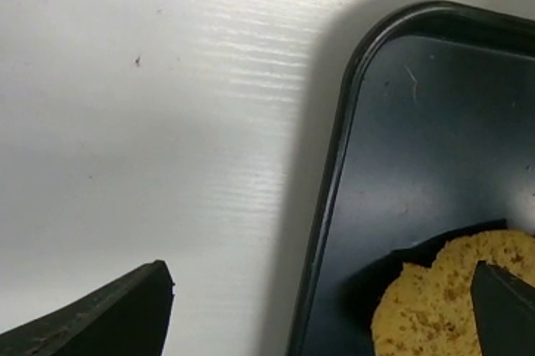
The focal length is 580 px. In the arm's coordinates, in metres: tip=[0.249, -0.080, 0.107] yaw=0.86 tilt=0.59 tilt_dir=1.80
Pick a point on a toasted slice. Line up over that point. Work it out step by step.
Toasted slice: pixel (426, 347)
Where the gripper would land: (234, 154)
Offset right in the picture ≈ 0.078 m
Offset up in the picture ≈ -0.099 m
Picture right, in the arm's axes = (cos(yaw), sin(yaw)) = (cos(0.86), sin(0.86)) = (0.652, 0.758)
Picture up, in the arm's axes = (-sin(yaw), cos(yaw)) = (-0.758, 0.652)
Move = offset right · picture right + offset up · picture up = 0.078 · (0.652, 0.758) + (-0.099) · (-0.758, 0.652) = (0.126, -0.005) m
Target = tip + move = (0.249, -0.080) + (0.126, -0.005) = (0.375, -0.085) m
Distance to move = √(0.126² + (-0.005)²) = 0.126 m
Lined up to begin with (within 0.02 m)? 0.126 ≥ 0.02, so no
